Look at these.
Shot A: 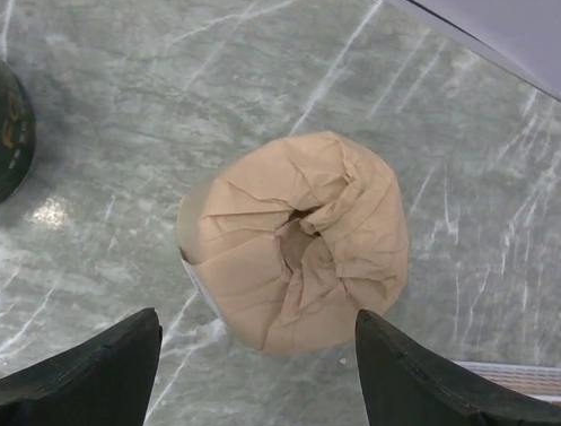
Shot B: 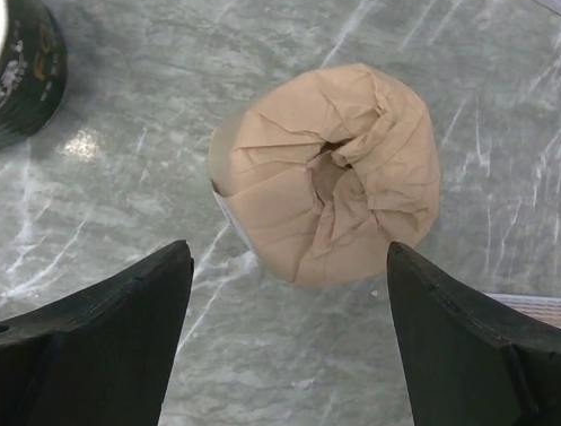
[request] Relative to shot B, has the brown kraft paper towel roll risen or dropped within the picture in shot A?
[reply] dropped
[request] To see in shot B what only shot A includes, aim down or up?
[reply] up
